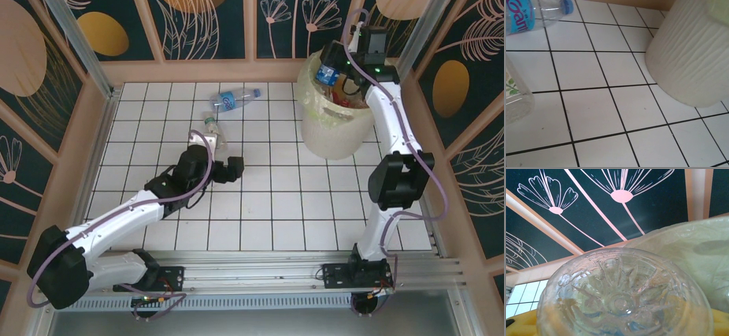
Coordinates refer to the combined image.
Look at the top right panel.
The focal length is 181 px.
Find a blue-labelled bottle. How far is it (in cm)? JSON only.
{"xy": [517, 11], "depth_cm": 31.1}
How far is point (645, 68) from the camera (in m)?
0.43
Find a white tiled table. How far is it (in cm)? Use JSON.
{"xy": [600, 118], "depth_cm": 32.4}
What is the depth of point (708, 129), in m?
0.39
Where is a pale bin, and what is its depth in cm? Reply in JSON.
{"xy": [691, 55], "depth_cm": 32.0}
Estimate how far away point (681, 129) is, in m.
0.37
